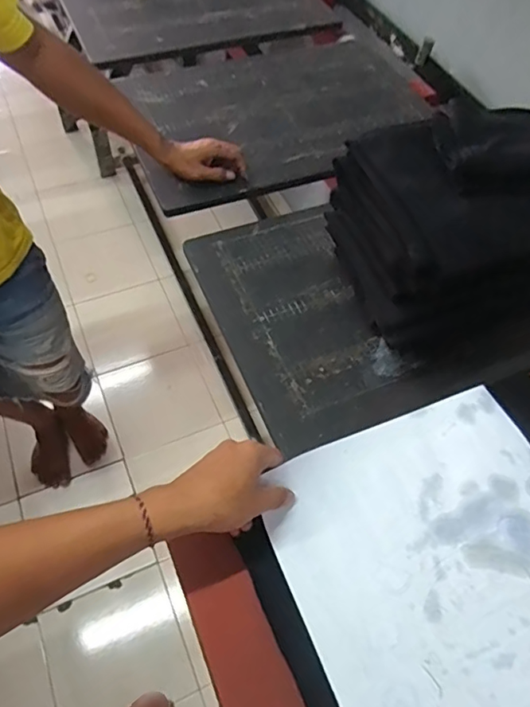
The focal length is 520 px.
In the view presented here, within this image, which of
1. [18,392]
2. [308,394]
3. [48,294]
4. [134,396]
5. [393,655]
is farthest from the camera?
[134,396]

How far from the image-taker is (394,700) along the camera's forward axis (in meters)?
0.430

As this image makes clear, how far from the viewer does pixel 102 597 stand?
4.195 feet

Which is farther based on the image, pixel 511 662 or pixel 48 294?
pixel 48 294

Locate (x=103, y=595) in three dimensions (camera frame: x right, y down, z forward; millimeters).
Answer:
(-398, 593, 1280)

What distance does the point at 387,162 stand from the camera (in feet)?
1.889

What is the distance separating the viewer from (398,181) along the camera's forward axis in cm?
56.8

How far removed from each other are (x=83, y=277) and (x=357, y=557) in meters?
1.490

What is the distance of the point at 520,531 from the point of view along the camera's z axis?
507 mm

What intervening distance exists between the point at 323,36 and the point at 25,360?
2.970 ft

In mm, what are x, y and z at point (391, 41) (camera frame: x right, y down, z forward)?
(269, -661, 1106)

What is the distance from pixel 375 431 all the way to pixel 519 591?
194 mm

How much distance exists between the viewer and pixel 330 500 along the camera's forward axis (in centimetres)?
51.4

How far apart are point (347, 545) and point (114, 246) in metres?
1.516

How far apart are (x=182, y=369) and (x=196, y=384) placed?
68 millimetres

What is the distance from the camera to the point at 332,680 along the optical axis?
0.439m

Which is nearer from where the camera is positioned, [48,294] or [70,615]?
[48,294]

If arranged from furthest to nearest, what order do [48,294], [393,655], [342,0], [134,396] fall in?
[134,396], [342,0], [48,294], [393,655]

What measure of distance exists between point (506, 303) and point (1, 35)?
716 mm

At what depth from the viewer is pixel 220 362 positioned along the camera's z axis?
5.076ft

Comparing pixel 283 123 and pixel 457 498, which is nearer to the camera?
pixel 457 498

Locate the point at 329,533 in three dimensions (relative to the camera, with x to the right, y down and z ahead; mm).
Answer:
(62, 172, 499)

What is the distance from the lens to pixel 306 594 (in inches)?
18.64
